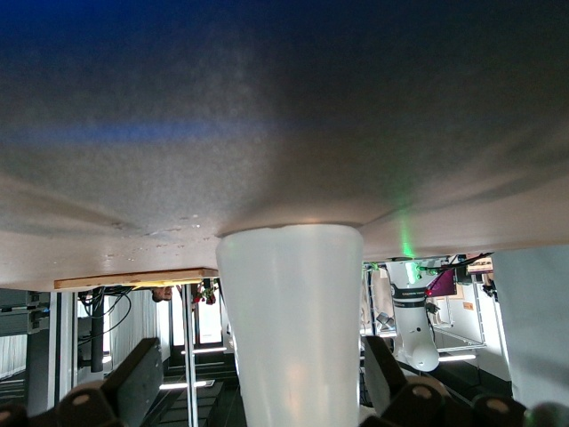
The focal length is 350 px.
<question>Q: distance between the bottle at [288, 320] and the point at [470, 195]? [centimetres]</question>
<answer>8cm.</answer>
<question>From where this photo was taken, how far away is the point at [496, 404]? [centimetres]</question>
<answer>9cm.</answer>
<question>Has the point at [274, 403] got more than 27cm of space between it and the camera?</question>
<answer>No.</answer>
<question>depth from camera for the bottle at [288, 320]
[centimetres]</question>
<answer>14cm.</answer>
